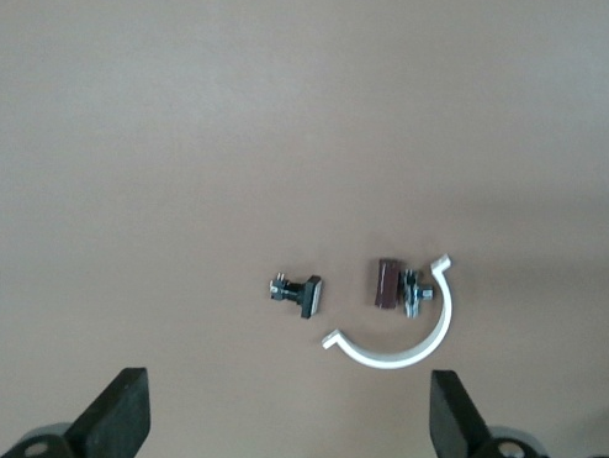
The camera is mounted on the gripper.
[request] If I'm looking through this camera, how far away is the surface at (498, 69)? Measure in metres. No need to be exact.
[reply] 0.56
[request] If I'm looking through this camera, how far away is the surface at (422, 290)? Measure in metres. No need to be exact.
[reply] 0.61
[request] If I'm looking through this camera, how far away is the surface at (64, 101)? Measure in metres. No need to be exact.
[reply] 0.63
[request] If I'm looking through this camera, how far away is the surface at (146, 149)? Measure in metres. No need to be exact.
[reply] 0.63
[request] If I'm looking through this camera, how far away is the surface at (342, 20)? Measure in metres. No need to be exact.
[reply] 0.57
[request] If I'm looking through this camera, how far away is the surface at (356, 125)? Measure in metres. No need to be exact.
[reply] 0.59
